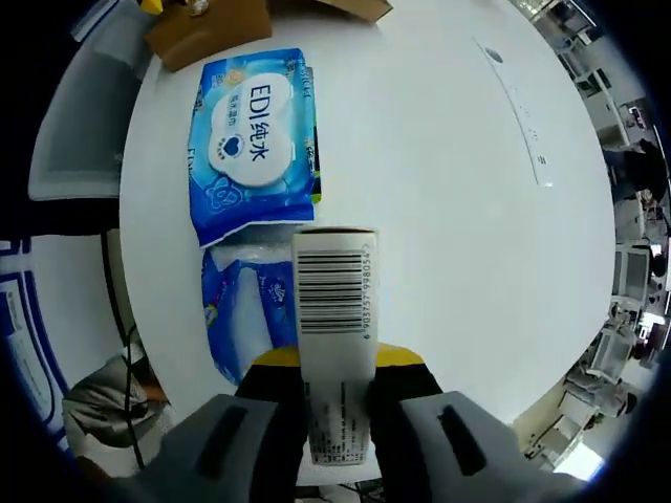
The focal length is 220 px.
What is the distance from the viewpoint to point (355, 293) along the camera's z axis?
0.073 m

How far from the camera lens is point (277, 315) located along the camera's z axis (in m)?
0.134

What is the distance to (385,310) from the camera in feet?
0.647

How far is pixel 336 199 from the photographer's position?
7.53 inches

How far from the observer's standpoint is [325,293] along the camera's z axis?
0.072m

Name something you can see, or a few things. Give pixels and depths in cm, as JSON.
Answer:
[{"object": "white barcoded pack", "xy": [334, 304], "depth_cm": 7.3}, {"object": "blue wipes pack", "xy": [252, 126], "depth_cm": 15.0}]

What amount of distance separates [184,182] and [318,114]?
0.500ft

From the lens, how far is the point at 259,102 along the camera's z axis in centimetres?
14.9

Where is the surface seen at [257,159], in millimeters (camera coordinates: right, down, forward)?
(-61, -68, 153)

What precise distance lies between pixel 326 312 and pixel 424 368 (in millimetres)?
47

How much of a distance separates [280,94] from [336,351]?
0.189 meters

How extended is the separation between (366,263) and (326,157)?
146 mm

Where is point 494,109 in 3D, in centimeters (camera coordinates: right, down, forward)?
(21.7, -19.1, 20.0)

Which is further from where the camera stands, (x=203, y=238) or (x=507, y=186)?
(x=507, y=186)

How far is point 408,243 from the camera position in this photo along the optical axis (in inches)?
7.73

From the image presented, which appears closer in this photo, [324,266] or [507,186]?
[324,266]

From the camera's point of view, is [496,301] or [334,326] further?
[496,301]

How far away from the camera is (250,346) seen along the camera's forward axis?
13.0 centimetres
